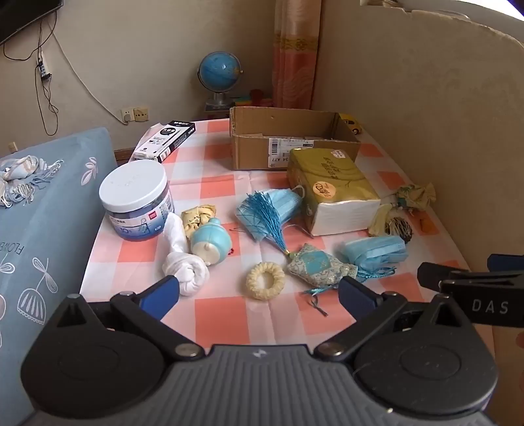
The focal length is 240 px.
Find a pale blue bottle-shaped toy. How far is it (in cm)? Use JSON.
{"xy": [212, 243], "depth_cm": 25.7}
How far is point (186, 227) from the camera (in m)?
0.306
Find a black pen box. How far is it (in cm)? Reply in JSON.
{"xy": [173, 133], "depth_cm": 47.9}
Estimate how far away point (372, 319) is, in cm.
7.3
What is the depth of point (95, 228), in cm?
72.9
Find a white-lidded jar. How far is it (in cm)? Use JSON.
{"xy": [135, 196], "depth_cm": 26.9}
